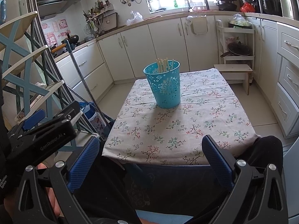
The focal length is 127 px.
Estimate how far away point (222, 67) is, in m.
1.012
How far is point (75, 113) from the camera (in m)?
0.152
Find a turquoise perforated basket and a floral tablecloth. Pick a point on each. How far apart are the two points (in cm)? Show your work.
Turquoise perforated basket: at (164, 86), depth ~ 43.1 cm
Floral tablecloth: at (191, 121), depth ~ 41.2 cm
Gap across the image ~ 14.9 cm
Depth gap = 43.1 - 41.2 = 1.9 cm
Distance = sqrt(gap across the image**2 + depth gap**2) = sqrt(14.9**2 + 1.9**2) = 15.0 cm
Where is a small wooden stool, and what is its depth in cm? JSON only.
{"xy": [233, 68], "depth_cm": 95.5}
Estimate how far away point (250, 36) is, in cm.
85.9
